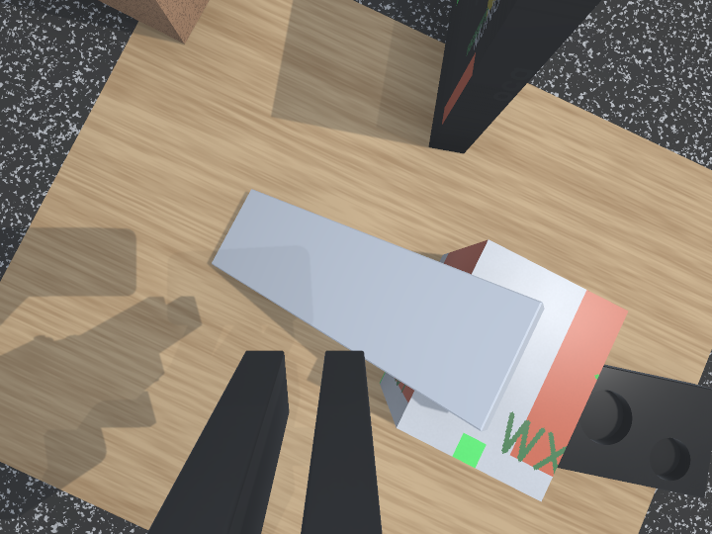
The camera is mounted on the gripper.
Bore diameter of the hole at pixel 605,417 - 2.7 centimeters
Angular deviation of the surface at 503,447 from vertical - 90 deg
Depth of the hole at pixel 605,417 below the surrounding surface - 0.6 centimeters
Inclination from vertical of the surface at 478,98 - 0 deg
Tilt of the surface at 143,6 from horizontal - 90 deg
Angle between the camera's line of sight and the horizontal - 86 deg
